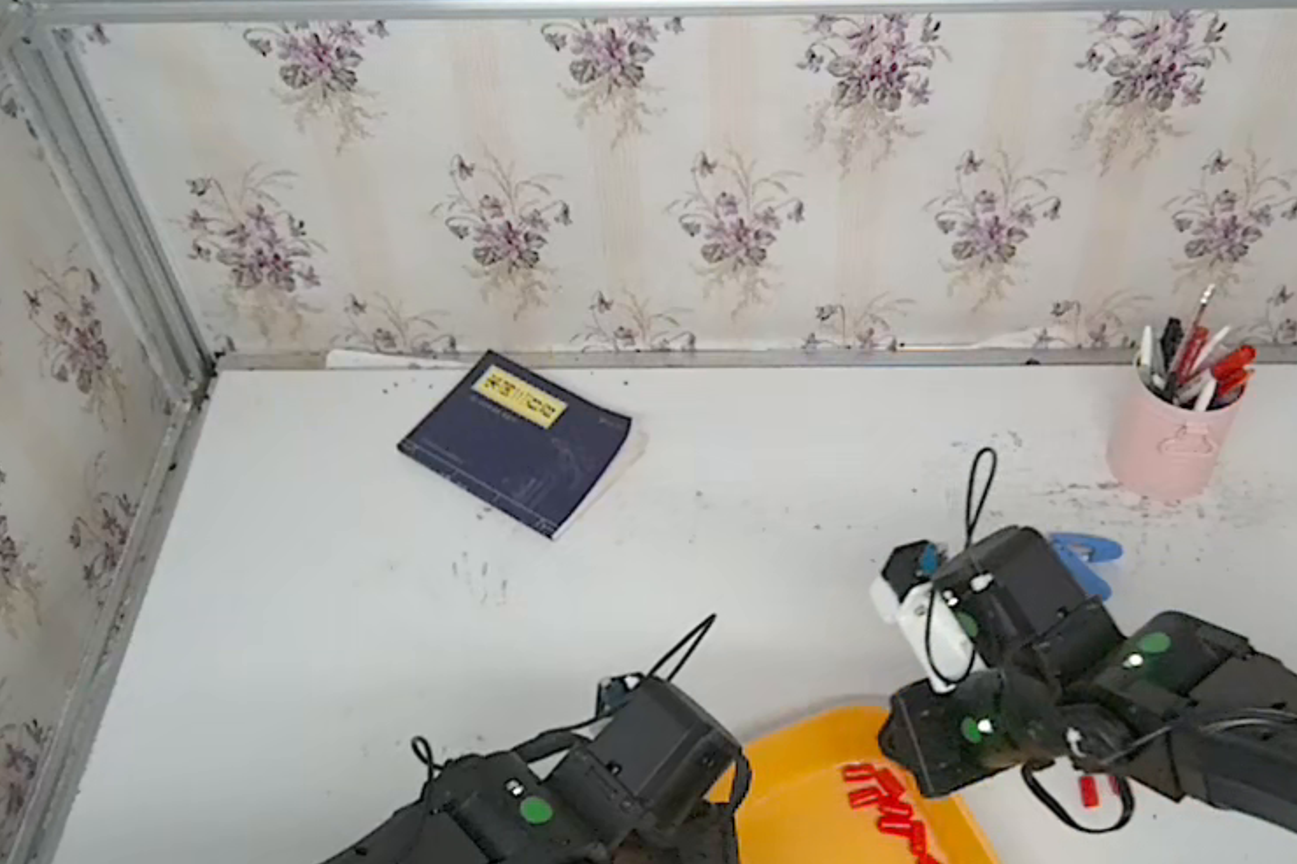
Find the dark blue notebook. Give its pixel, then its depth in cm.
(545, 453), 114.1 cm
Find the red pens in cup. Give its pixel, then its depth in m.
(1192, 361), 1.086 m
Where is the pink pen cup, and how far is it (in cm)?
(1159, 454), 107.6 cm
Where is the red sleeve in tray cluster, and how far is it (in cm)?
(871, 787), 94.4 cm
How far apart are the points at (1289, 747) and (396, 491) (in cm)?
81.8
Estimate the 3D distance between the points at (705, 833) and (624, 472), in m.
0.463
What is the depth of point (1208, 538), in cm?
110.1
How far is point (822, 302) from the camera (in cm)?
123.6
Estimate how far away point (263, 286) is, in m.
1.204
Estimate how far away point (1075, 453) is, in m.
1.165
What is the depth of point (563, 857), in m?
0.569
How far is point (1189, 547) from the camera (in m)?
1.089
